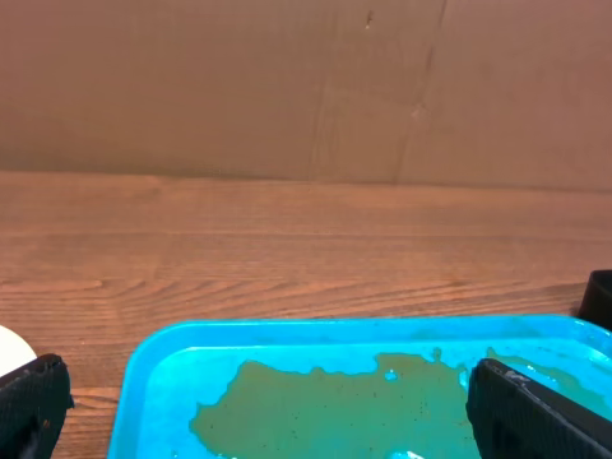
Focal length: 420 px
range to pixel (594, 171)	742 millimeters.
pixel (307, 91) distance to camera	569 millimeters.
nearest to cam (pixel (556, 40)|pixel (94, 328))	Pixel (94, 328).
range to pixel (355, 157)	636 millimeters.
